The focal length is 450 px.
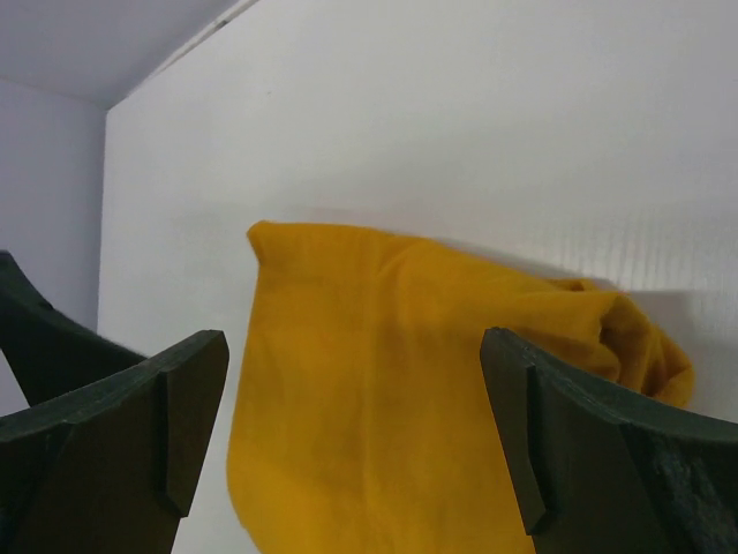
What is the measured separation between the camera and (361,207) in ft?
0.868

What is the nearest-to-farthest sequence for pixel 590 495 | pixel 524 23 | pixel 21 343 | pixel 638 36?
pixel 590 495, pixel 638 36, pixel 524 23, pixel 21 343

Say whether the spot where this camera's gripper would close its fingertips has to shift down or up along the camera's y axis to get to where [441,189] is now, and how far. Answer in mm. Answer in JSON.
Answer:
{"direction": "up", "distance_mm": 64}

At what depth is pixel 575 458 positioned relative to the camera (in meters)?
0.084

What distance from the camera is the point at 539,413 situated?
102 mm

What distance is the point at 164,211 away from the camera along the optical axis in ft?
1.588

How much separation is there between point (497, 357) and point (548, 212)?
0.264 ft

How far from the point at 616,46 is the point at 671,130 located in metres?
0.041

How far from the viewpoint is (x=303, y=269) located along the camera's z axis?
265 mm

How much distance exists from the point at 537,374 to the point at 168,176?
1.556 ft

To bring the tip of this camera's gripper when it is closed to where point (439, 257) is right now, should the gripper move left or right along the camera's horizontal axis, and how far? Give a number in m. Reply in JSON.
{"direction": "right", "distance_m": 0.036}

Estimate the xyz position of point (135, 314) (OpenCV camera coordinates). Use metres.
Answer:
(-0.284, 0.042, 0.539)

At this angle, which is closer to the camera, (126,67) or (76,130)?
(126,67)

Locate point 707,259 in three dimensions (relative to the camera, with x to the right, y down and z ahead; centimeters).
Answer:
(11.1, -0.7, 14.8)

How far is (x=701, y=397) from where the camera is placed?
0.147m

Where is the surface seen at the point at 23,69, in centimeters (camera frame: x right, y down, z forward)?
(-45.4, -27.3, 58.3)

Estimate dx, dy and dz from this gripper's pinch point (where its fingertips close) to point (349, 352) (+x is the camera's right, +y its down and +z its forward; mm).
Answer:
(-5, 18, 86)

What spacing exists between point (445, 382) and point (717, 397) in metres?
0.094

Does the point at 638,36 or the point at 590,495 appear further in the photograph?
the point at 638,36

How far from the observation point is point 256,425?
0.929 ft

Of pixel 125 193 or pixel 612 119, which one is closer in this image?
pixel 612 119

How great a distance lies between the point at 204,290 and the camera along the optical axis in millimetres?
404

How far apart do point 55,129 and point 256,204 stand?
484 mm

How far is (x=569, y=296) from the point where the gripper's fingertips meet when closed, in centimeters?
7.4

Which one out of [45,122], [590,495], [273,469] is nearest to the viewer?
[590,495]

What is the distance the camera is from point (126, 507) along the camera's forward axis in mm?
87

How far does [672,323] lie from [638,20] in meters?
0.112
